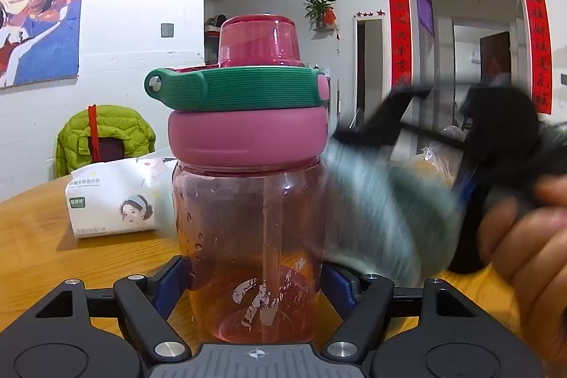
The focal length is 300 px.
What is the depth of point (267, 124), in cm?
9.4
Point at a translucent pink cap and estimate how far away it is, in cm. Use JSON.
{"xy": [259, 41], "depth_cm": 9.7}
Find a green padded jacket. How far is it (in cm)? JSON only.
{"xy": [104, 132], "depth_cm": 122.7}
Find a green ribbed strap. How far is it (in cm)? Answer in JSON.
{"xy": [239, 89], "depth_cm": 8.9}
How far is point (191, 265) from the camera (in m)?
0.120
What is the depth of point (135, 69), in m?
1.425
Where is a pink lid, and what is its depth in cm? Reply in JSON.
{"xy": [249, 138], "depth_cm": 9.5}
